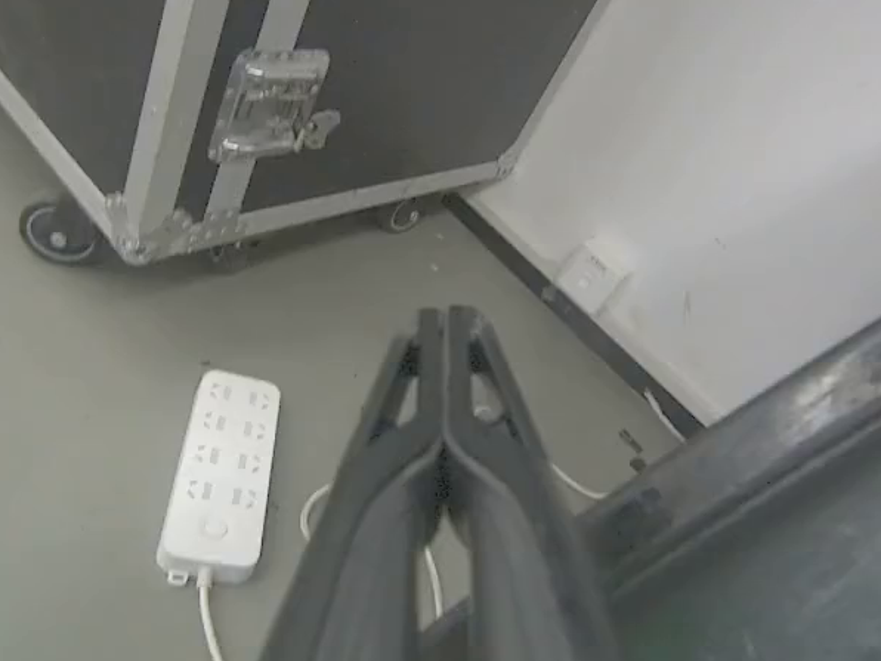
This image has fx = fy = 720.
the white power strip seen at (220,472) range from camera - 767 millimeters
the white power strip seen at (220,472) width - 96 millimeters
